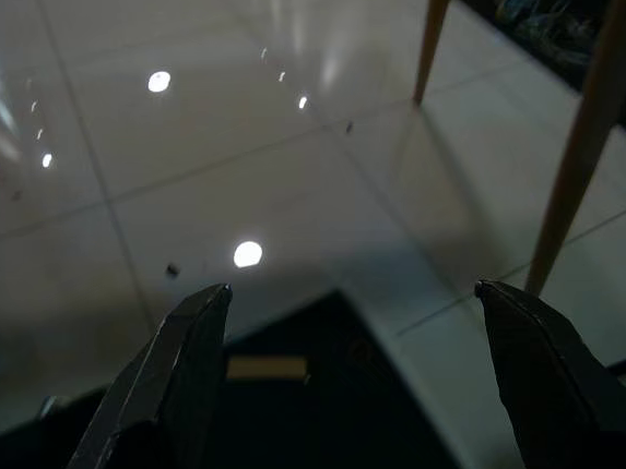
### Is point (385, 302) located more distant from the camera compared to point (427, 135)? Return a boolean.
false

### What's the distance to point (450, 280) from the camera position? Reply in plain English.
The camera is 0.898 m from point (450, 280).

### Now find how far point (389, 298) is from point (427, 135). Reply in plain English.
About 0.463 m.

